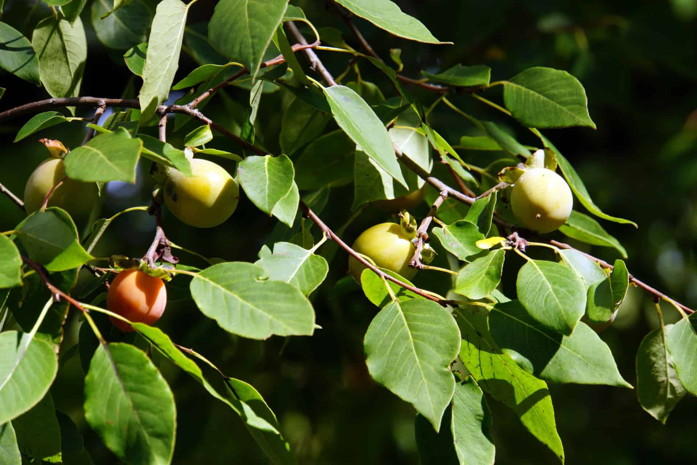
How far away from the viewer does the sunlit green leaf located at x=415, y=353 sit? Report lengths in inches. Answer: 17.9 inches
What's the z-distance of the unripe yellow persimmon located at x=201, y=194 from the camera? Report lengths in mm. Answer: 492 millimetres
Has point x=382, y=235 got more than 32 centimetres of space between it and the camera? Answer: Yes
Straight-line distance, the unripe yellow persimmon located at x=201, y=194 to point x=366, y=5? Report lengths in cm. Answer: 13.5 centimetres
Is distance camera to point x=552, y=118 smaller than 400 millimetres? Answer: No
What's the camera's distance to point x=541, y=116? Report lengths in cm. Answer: 58.0 centimetres
